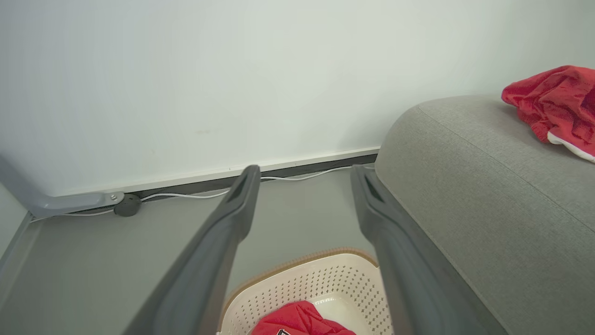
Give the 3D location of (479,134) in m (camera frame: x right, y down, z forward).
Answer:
(0.331, -0.048, 0.400)

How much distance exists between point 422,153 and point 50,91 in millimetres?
713

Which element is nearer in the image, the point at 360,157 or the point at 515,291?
the point at 515,291

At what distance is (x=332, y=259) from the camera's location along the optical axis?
0.393m

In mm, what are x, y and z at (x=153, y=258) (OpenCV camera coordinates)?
(-307, 209, 474)

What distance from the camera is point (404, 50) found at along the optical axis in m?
0.582

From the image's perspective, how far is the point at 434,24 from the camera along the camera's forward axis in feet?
1.839

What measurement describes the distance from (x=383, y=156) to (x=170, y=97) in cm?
51.1

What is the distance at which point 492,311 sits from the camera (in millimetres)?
354

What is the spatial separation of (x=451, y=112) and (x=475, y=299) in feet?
1.157

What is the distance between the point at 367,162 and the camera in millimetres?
784

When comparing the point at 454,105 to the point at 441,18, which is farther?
the point at 441,18

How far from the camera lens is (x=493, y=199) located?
350mm

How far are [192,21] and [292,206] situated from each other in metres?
0.471

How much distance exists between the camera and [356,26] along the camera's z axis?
0.502m

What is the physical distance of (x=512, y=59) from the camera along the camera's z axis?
0.733m

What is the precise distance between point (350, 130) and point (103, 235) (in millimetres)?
690

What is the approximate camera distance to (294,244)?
0.537m

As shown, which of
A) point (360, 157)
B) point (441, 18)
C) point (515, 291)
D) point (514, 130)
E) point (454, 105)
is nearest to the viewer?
point (515, 291)

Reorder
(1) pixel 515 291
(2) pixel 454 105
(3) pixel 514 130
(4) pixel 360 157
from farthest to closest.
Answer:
(4) pixel 360 157
(2) pixel 454 105
(3) pixel 514 130
(1) pixel 515 291

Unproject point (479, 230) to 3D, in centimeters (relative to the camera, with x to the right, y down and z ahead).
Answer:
(30.5, 11.6, 36.9)

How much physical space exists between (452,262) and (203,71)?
0.612 m

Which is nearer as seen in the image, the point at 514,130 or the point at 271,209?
the point at 514,130
